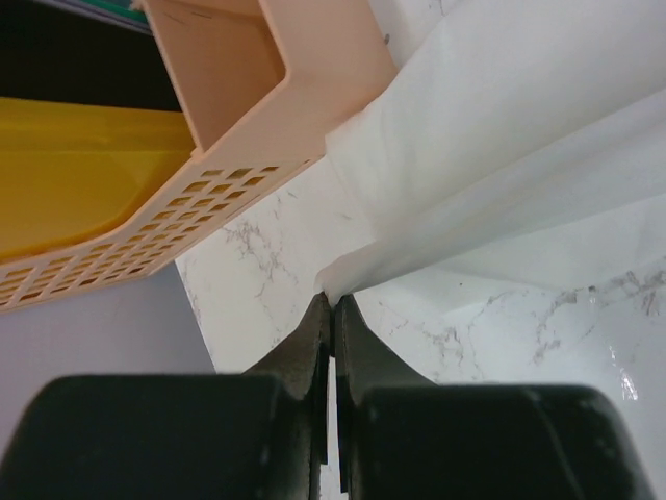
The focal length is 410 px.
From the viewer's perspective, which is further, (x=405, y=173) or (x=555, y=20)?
(x=405, y=173)

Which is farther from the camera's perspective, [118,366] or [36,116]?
[118,366]

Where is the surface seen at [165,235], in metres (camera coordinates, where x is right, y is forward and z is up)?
(-0.127, 0.299, 0.012)

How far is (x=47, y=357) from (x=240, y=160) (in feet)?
0.87

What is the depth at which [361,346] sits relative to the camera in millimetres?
93

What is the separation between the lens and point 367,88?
0.19 m

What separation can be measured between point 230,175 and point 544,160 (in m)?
0.16

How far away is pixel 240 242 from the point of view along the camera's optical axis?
0.32 m

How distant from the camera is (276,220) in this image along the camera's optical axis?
28.9 cm

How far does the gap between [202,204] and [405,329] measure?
14.9 centimetres

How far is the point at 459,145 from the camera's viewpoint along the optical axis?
0.19 metres

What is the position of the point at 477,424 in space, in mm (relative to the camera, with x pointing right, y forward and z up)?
(11, 31, -13)

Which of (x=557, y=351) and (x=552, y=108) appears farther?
(x=557, y=351)

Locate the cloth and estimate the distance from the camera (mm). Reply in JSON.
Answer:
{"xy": [489, 146], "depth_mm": 183}

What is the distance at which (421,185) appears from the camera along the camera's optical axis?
0.20 meters

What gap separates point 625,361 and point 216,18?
0.26 m

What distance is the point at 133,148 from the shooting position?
0.17 meters

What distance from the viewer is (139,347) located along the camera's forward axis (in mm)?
385
